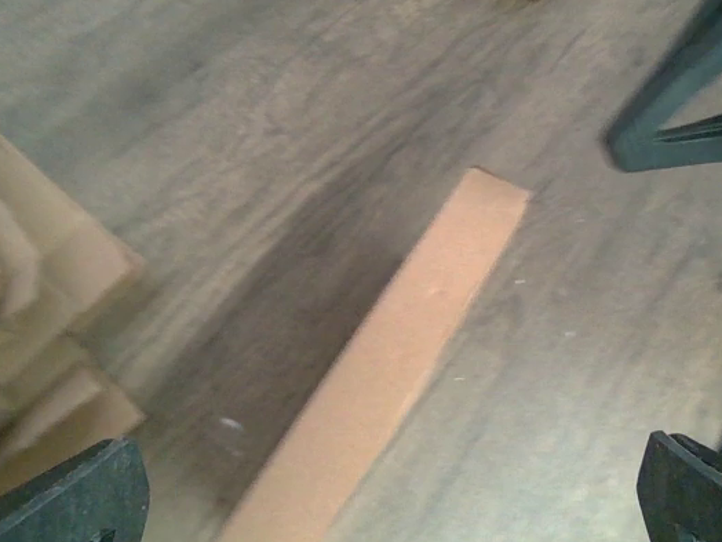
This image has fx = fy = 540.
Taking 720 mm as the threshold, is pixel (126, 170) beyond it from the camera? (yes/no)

No.

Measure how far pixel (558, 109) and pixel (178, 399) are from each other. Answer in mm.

360

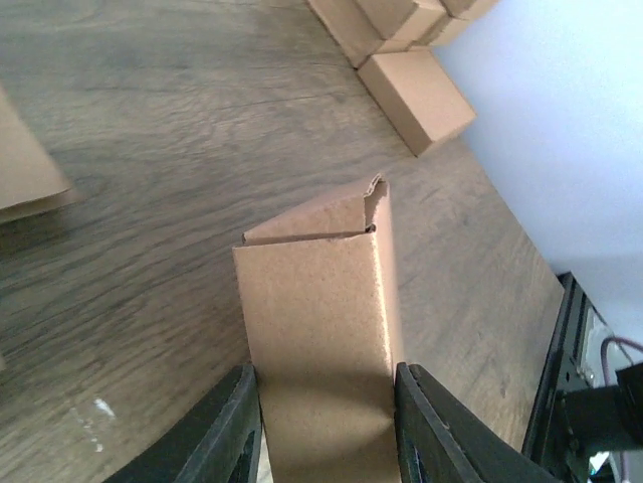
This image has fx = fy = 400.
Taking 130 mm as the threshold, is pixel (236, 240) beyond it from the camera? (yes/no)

Yes.

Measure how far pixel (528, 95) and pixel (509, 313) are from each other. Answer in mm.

350

